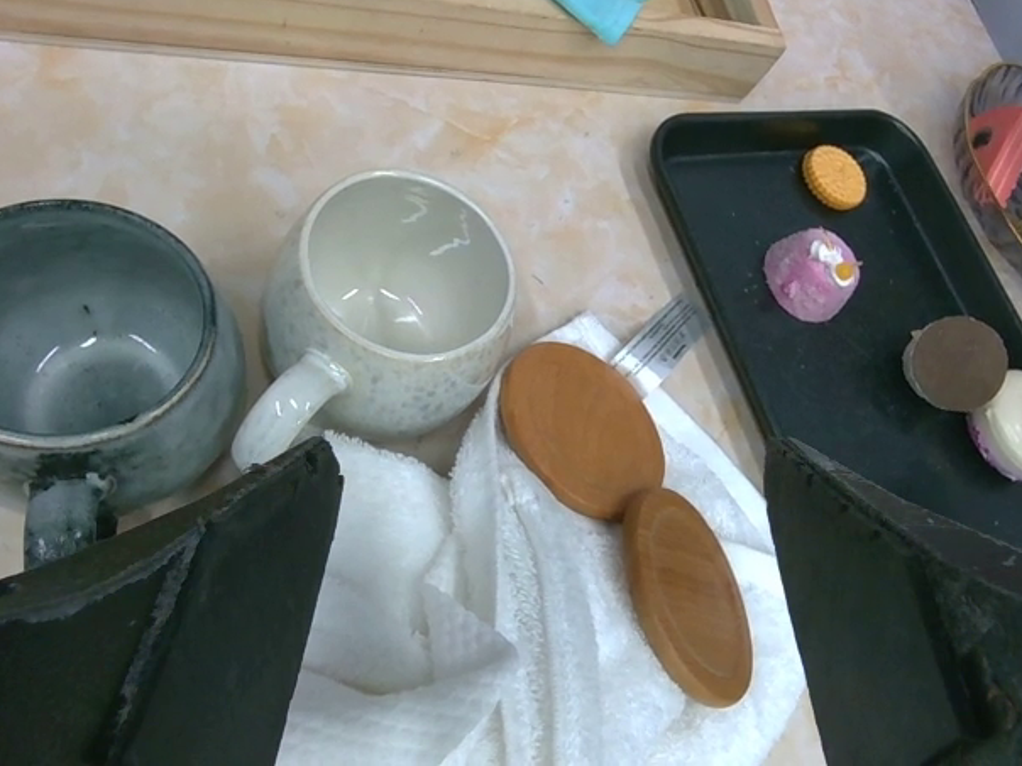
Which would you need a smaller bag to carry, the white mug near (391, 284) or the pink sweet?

The pink sweet.

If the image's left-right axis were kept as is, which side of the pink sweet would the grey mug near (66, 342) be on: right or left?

Left.

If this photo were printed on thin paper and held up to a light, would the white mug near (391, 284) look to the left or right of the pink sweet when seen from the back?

Right.

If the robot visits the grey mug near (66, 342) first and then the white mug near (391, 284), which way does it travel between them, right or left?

Right.

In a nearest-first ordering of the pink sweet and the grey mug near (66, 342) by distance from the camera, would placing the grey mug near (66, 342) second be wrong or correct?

Wrong.

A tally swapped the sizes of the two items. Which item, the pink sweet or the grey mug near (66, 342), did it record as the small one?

The grey mug.

